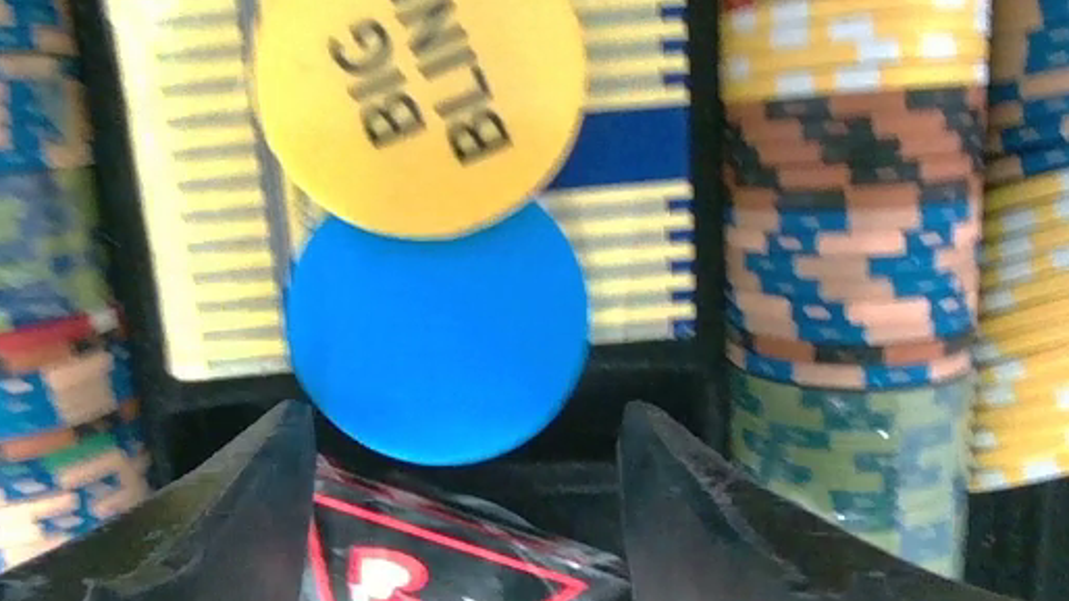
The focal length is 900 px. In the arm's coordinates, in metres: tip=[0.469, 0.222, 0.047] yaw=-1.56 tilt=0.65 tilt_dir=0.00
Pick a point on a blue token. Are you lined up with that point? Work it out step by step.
Blue token: at (435, 325)
Spot straight below the gripper: (468, 414)
Offset right in the picture ≈ -0.006 m
Offset up in the picture ≈ 0.015 m
Picture right, in the arm's axes = (cos(yaw), sin(yaw)) = (cos(-1.56), sin(-1.56)) = (0.011, -1.000)
Picture up, in the arm's axes = (-sin(yaw), cos(yaw)) = (1.000, 0.011)
Move = offset right * picture right + offset up * picture up = -0.006 * (0.011, -1.000) + 0.015 * (1.000, 0.011) = (0.015, 0.006) m
Target = tip + move = (0.469, 0.222) + (0.015, 0.006) = (0.484, 0.228) m
Distance to move = sqrt(0.015^2 + 0.006^2) = 0.016 m
Lined up (within 0.02 m)? 0.016 < 0.02, so yes
